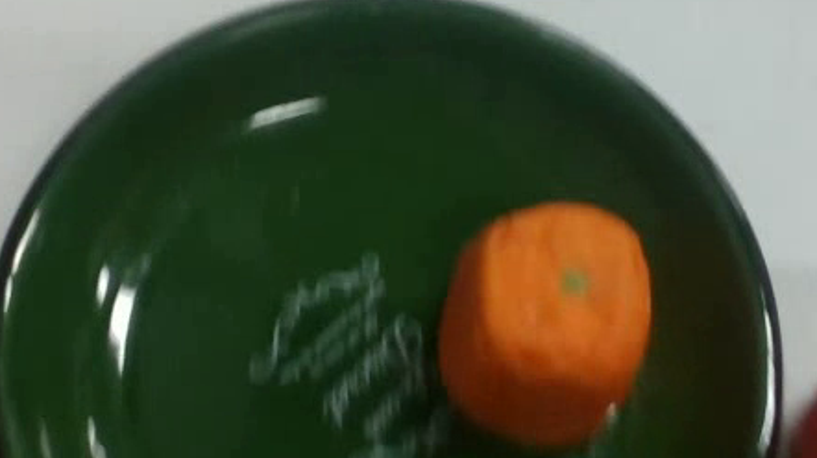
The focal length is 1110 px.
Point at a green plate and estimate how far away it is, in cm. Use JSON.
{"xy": [220, 279], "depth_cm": 35.0}
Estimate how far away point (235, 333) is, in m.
0.34
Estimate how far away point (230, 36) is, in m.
0.35
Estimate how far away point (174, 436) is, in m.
0.33
